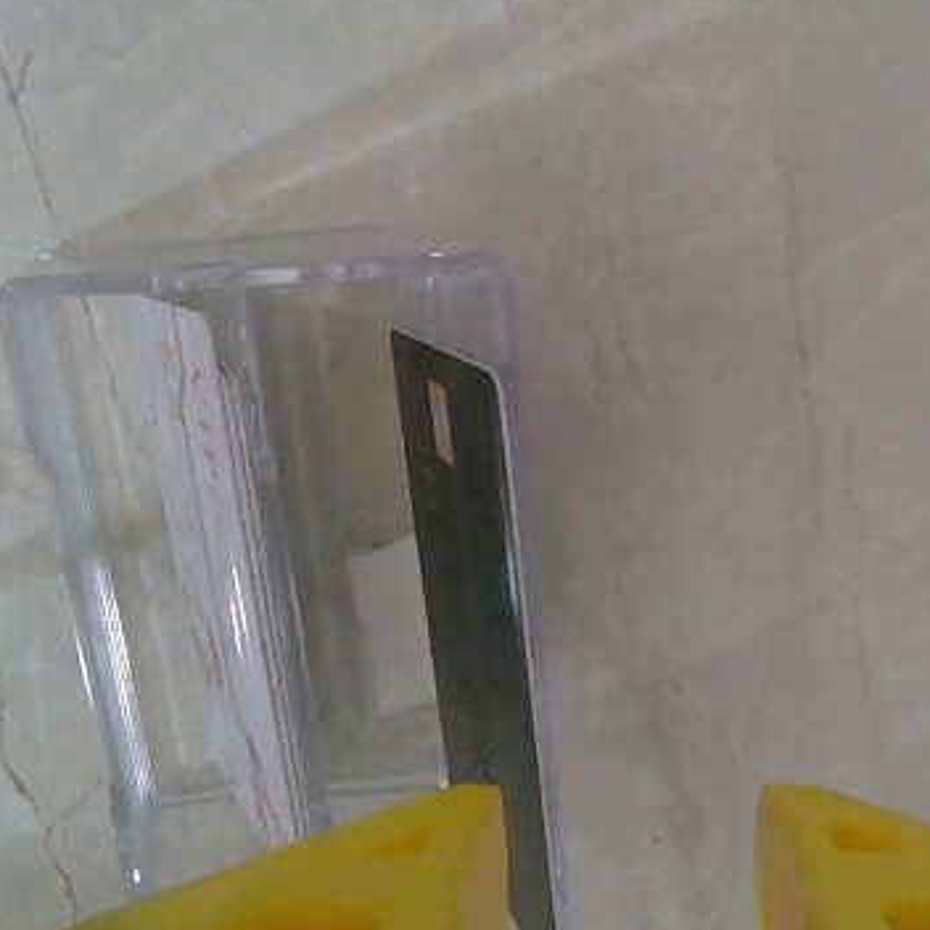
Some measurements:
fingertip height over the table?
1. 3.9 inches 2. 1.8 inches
1. 3.9 inches
